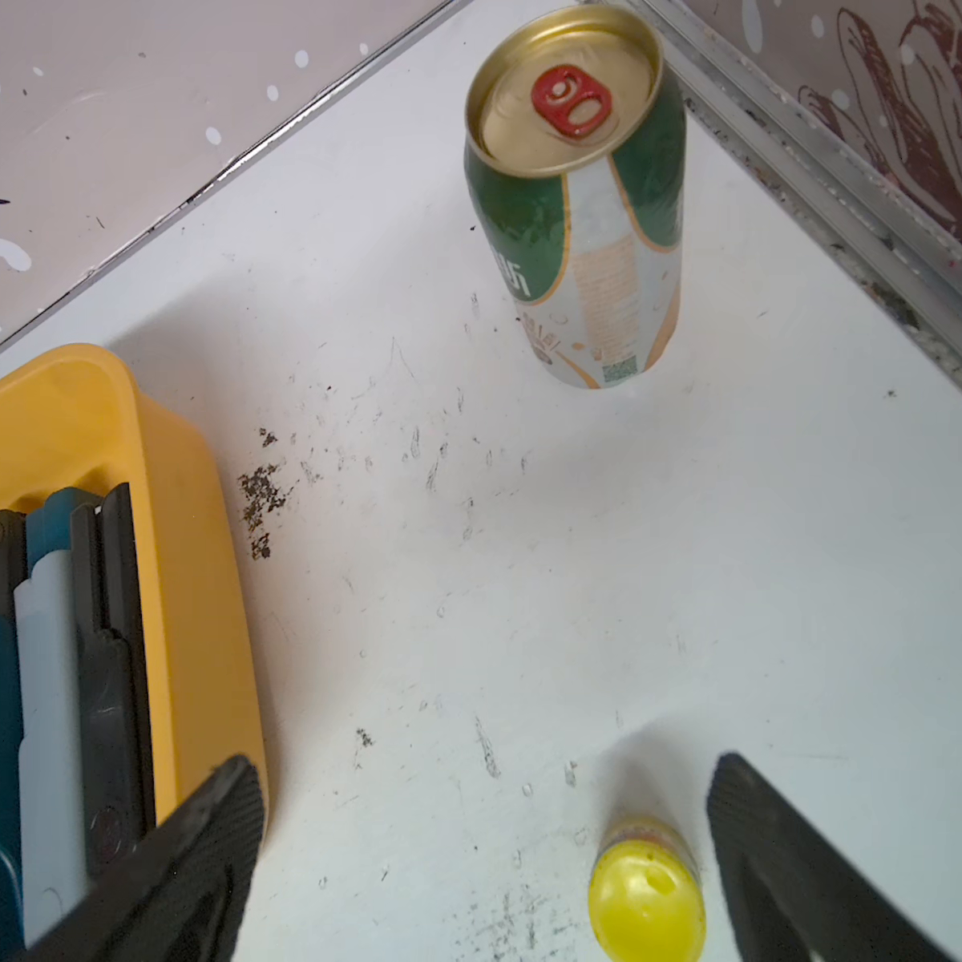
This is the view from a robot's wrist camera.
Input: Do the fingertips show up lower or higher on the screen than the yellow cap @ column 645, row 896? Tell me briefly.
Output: In the frame, the fingertips appear higher than the yellow cap @ column 645, row 896.
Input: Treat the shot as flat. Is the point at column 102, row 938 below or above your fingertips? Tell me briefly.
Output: In the shot, the point at column 102, row 938 is below the fingertips.
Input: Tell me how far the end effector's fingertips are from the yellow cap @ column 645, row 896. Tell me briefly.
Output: It measures 0.101 metres.
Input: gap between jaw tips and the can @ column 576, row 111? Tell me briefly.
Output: Estimated at 0.151 metres.
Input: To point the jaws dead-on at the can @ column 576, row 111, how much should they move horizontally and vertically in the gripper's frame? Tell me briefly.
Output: It's 0.023 metres right and 0.104 metres up.
